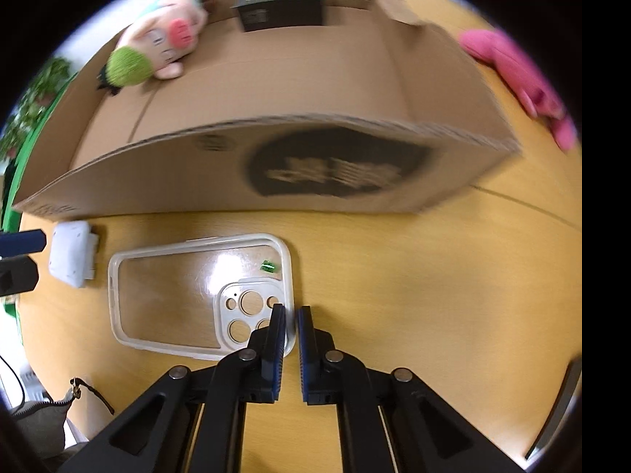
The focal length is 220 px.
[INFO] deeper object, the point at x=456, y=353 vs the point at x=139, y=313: The point at x=139, y=313.
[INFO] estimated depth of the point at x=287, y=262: 0.133 m.
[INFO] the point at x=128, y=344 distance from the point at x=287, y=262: 0.163 m.
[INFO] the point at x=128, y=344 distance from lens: 0.146 m.
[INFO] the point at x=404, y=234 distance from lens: 0.134 m.
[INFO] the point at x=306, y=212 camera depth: 0.143 m.
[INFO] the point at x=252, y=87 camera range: 0.156 m.
